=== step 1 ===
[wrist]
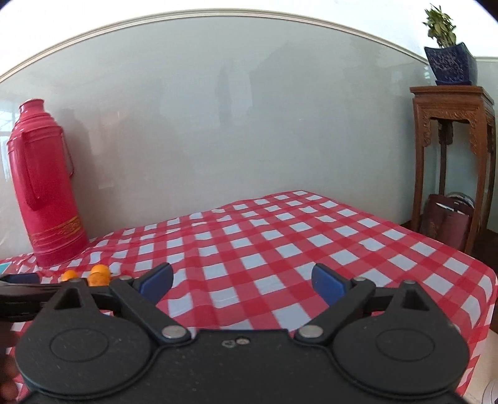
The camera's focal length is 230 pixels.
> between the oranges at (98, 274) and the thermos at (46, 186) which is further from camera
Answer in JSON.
{"value": "thermos"}
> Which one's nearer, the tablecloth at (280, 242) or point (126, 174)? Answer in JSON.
{"value": "tablecloth at (280, 242)"}
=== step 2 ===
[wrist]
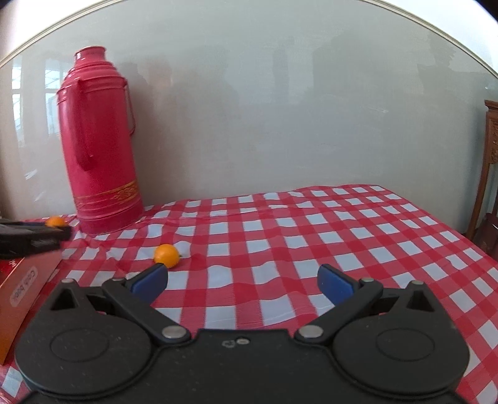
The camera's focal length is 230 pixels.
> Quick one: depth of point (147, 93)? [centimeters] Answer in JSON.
{"value_cm": 42.0}
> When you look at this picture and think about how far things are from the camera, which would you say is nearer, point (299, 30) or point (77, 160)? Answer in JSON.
{"value": "point (77, 160)"}
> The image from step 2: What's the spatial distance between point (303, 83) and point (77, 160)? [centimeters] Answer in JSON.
{"value_cm": 47.5}
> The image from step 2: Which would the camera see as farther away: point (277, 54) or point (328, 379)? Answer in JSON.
{"value": "point (277, 54)"}
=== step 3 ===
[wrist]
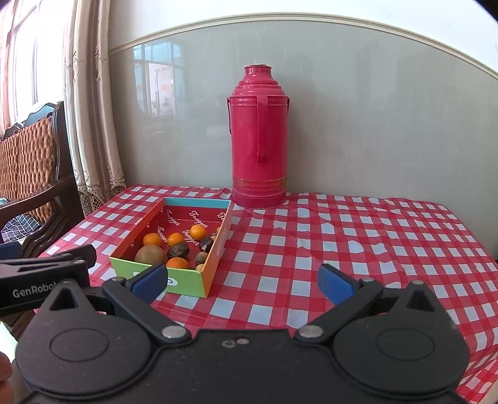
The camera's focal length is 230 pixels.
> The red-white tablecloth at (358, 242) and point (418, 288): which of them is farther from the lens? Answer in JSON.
{"value": "red-white tablecloth at (358, 242)"}
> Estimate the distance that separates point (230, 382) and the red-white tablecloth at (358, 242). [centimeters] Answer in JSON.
{"value_cm": 46.5}
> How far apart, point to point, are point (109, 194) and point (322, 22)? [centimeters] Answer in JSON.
{"value_cm": 90.9}
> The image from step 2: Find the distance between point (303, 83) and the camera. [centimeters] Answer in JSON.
{"value_cm": 44.4}
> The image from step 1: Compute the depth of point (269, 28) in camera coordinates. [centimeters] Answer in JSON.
{"value_cm": 49.9}
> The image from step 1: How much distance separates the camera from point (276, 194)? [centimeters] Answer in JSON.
{"value_cm": 62.4}
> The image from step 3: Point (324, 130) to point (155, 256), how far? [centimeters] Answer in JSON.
{"value_cm": 54.0}
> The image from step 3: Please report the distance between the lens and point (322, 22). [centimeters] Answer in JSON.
{"value_cm": 45.7}
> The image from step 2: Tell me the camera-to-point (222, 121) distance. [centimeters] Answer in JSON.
{"value_cm": 46.3}
